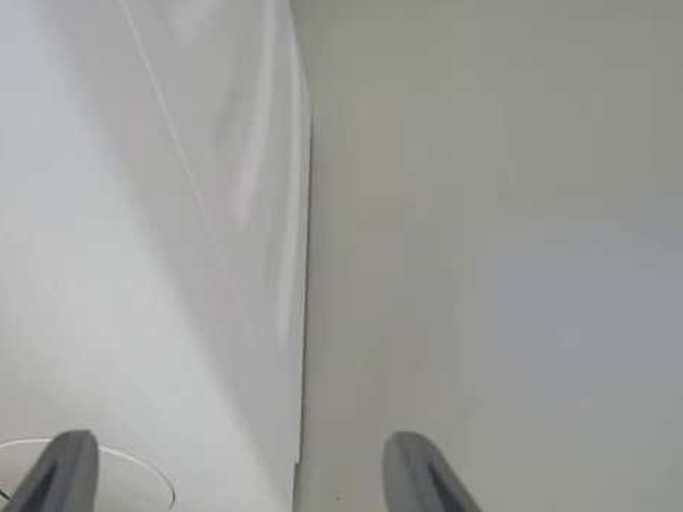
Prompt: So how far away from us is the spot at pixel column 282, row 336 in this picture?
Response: 409 mm

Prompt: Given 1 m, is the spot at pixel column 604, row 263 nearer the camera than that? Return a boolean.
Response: true

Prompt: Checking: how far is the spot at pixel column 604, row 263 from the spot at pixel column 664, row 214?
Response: 55 mm

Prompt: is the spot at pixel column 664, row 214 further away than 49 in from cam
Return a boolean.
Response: false

